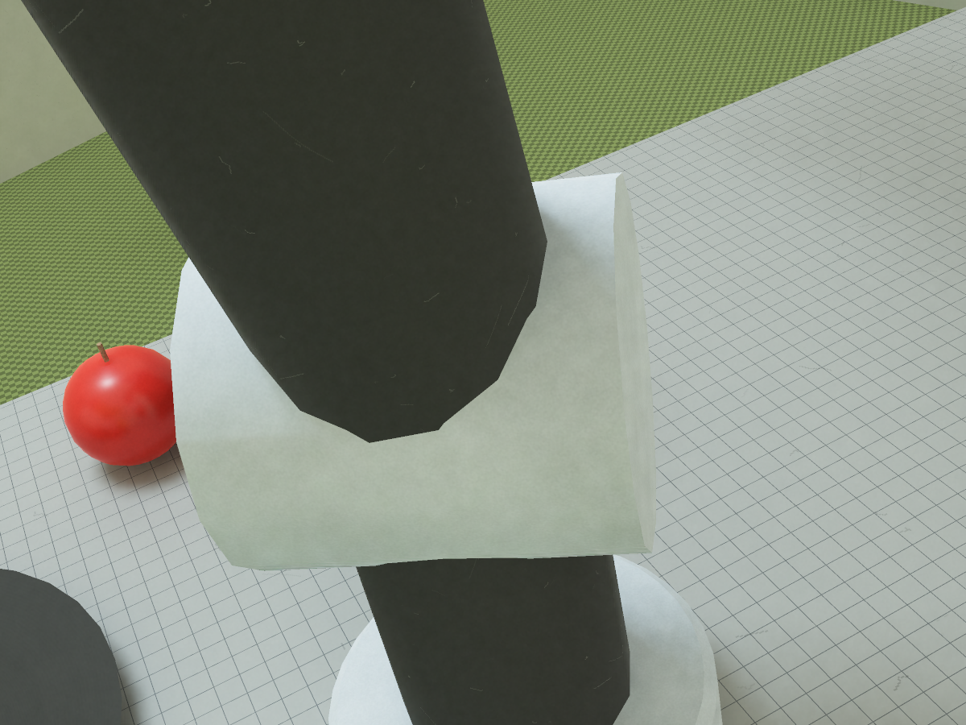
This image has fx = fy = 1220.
Along the optical axis, the point at 518,583 is offset behind the point at 156,167 by 113 millimetres.
Between the point at 156,167 and the point at 625,631, the distance is 249 millimetres.
The camera is separated from the point at 625,631 by 411 millimetres.
The depth of the point at 726,677 is 446 millimetres.
Along the camera's viewing axis, the point at 28,687 is 493 millimetres out.
